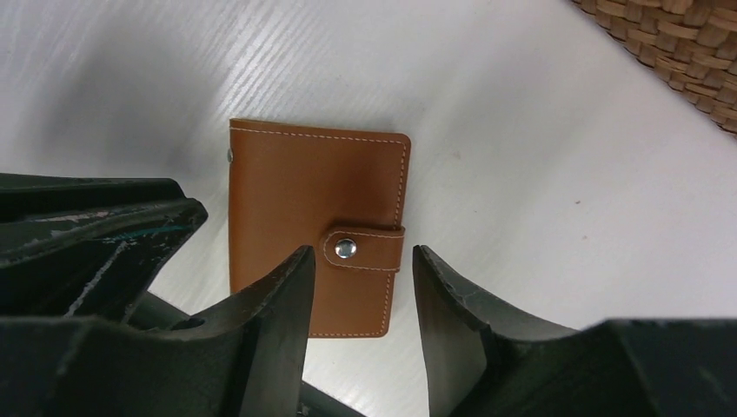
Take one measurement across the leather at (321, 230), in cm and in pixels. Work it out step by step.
Actual span ~ 7.9 cm
Edge pixels: (229, 224), (402, 237)
Apparent span = sqrt((402 - 229)**2 + (237 - 224)**2) = 173 px
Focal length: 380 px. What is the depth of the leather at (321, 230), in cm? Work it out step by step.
Depth = focal length * actual span / apparent span = 380 * 7.9 / 173 = 17.4 cm
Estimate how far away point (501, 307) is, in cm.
8.5
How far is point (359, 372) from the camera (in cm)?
21.5
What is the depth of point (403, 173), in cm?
16.8
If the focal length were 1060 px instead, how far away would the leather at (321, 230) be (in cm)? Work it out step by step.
Depth = focal length * actual span / apparent span = 1060 * 7.9 / 173 = 48.4 cm
